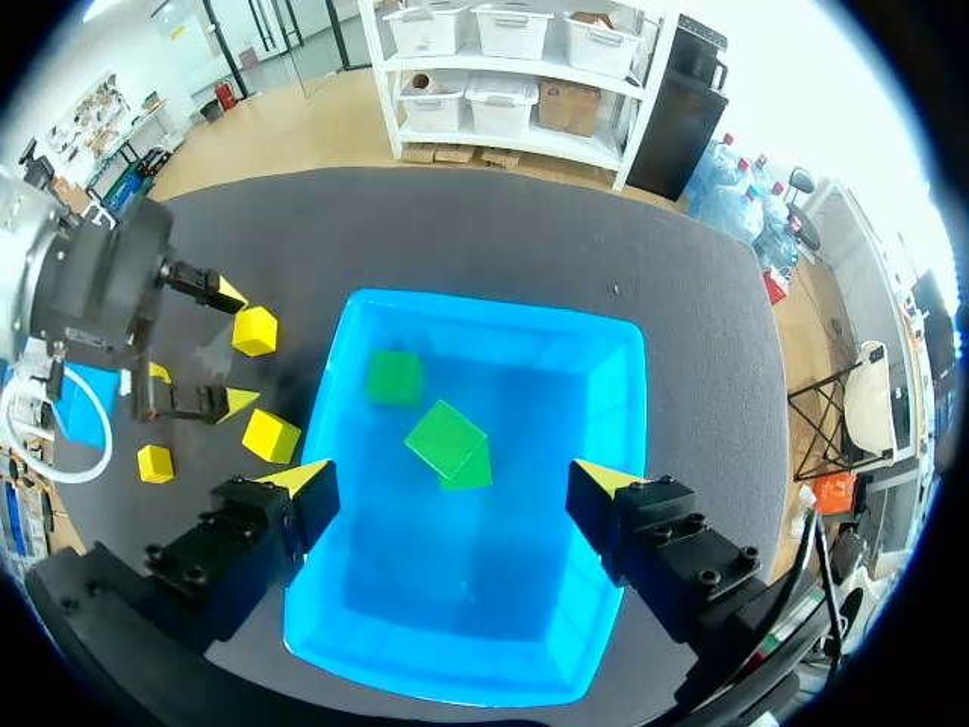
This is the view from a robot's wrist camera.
Looking at the yellow cube at column 270, row 438 and the green cube at column 445, row 439, the camera sits closer to the green cube.
The green cube at column 445, row 439 has a width of three centimetres.
